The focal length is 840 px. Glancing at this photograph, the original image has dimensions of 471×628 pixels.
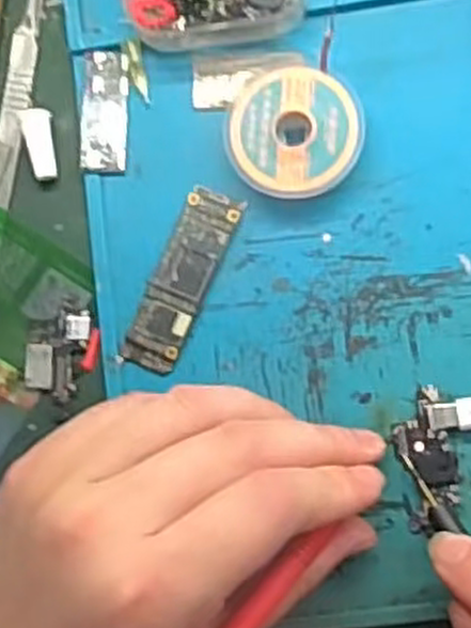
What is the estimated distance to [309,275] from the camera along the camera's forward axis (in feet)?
0.938

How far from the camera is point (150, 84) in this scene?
0.304m

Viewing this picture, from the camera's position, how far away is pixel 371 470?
0.252m

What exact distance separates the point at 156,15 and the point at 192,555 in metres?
0.187

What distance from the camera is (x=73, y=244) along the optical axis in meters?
0.303

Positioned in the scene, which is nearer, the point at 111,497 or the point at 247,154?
the point at 111,497

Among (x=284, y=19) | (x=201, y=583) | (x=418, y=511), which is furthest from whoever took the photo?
(x=284, y=19)

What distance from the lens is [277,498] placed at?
0.713ft

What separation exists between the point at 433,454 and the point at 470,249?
0.070 m

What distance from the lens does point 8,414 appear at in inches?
11.64

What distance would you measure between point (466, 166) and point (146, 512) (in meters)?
0.159

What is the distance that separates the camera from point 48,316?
29.7 centimetres

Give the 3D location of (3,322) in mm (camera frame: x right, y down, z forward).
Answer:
(-81, 3, 300)

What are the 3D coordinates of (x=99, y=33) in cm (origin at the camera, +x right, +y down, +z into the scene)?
(-4.7, -9.8, 30.9)

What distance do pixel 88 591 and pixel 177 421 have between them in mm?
52

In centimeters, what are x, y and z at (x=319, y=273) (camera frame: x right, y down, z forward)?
(2.9, -1.3, 28.5)

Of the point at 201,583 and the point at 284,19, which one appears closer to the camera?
the point at 201,583

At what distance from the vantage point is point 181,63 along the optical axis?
0.305m

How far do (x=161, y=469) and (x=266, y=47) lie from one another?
0.159m

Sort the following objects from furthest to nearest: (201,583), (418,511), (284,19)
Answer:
(284,19), (418,511), (201,583)

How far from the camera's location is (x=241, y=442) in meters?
0.232

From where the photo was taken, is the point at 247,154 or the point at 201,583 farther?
the point at 247,154
